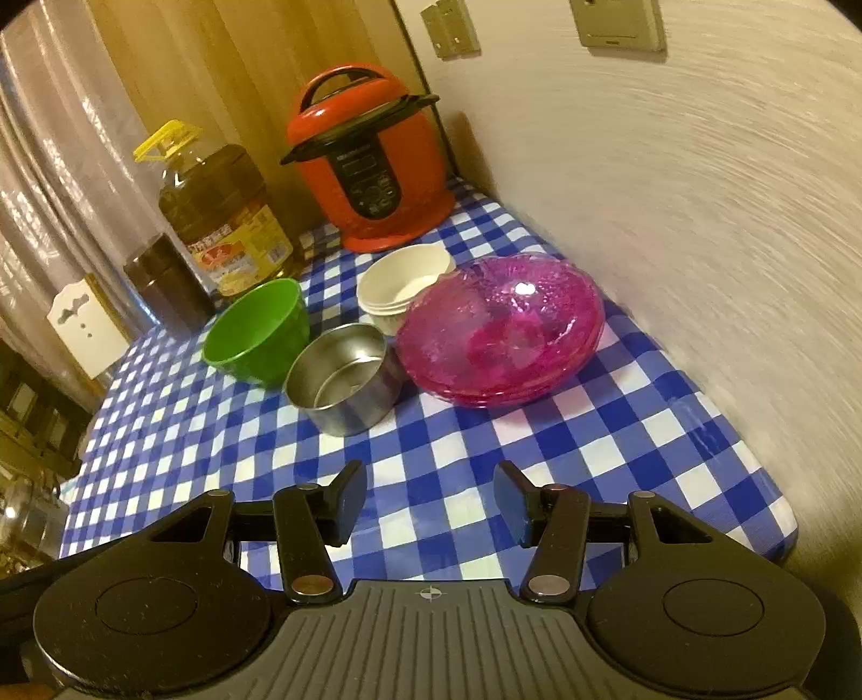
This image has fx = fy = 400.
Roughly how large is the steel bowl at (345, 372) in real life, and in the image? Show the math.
Physical span: about 11.1 cm
Edges: (311, 420), (386, 337)
Span in the image = sqrt((386 - 311)^2 + (420 - 337)^2) = 112 px
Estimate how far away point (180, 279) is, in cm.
63.2
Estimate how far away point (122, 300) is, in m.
1.432
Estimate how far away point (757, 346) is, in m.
0.196
